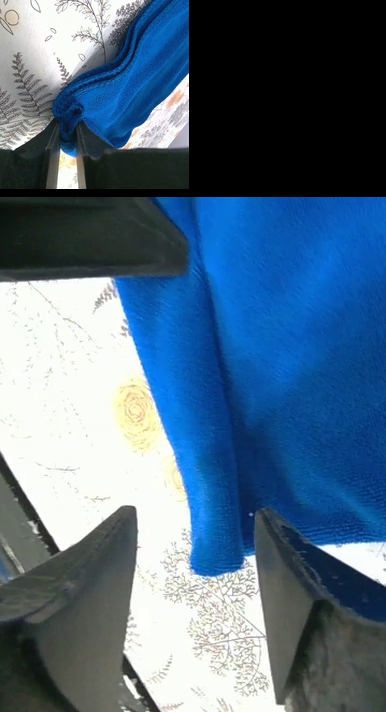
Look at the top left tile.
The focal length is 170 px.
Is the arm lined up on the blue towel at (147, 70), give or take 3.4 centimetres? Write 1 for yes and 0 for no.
0
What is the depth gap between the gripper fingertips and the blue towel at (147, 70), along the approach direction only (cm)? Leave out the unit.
5.1
